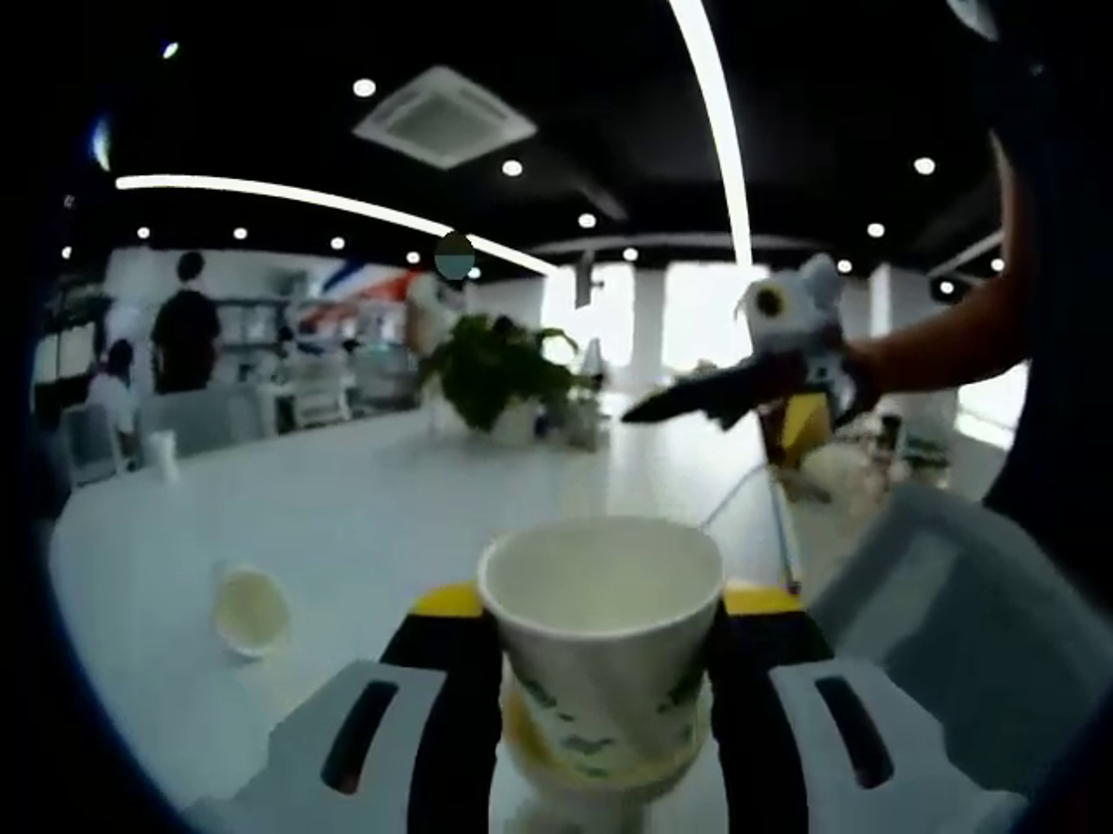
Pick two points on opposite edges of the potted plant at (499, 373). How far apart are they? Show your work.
Real size ≈ 24.8 cm
Endpoints: (461, 417), (538, 330)
Size in pixels = √((538 − 461)² + (417 − 330)²) = 116 px
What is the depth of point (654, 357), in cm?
535.3
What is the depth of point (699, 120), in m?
1.991
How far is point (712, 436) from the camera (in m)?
1.048
